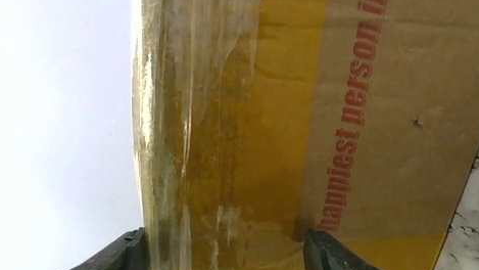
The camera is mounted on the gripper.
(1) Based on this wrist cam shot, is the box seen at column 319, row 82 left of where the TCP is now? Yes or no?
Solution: No.
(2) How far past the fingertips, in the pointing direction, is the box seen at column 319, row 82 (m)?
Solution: 0.024
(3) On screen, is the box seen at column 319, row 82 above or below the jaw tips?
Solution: Above.
